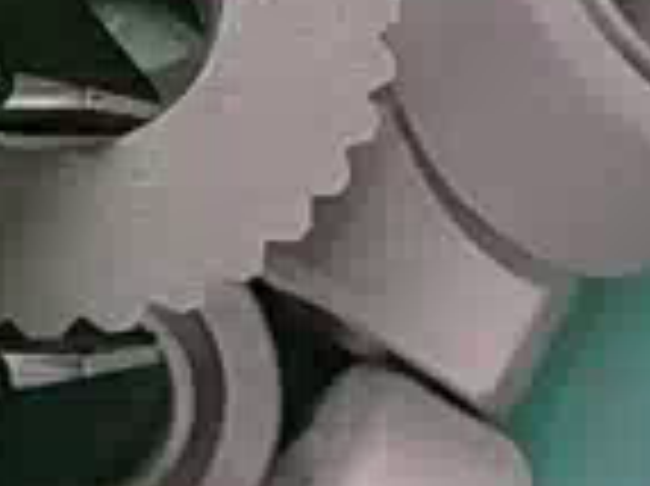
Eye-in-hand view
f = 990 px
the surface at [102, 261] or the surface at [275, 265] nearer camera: surface at [102, 261]
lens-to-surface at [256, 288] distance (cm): 27.5
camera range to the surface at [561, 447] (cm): 25.1
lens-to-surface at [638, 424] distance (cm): 22.5
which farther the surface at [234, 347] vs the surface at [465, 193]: surface at [234, 347]
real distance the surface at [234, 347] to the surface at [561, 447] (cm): 8.7
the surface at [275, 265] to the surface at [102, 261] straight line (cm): 7.8
